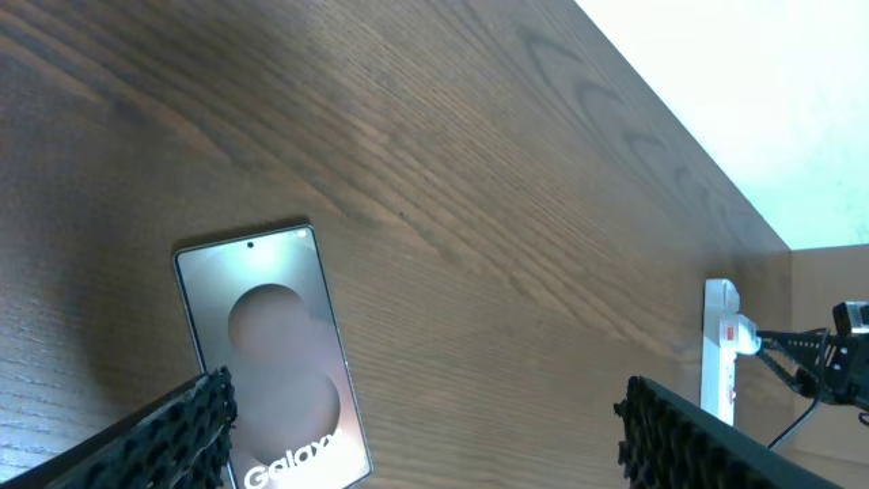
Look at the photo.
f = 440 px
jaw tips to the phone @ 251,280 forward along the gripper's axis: 140 mm.
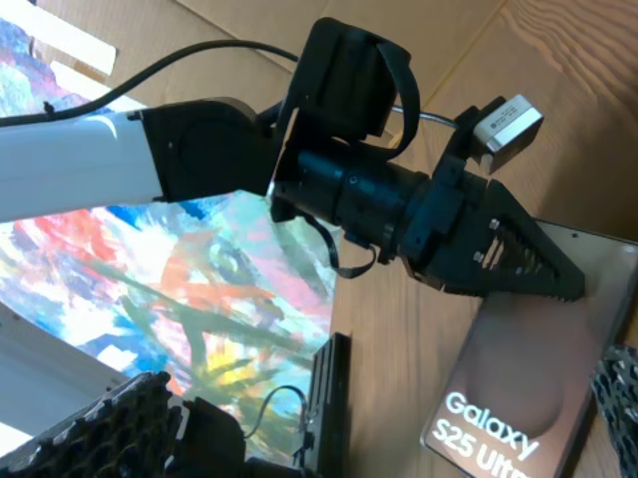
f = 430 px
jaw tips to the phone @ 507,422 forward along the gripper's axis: 116 mm.
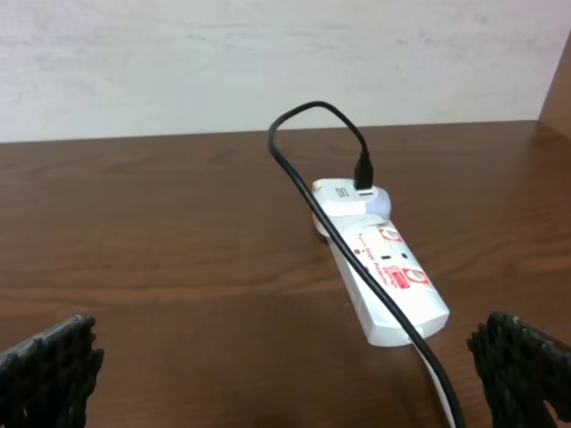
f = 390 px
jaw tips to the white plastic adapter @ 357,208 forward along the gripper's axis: 245 mm.
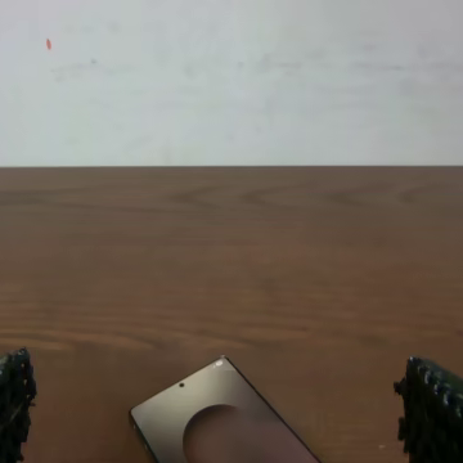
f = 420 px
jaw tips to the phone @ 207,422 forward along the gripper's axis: 106 mm.
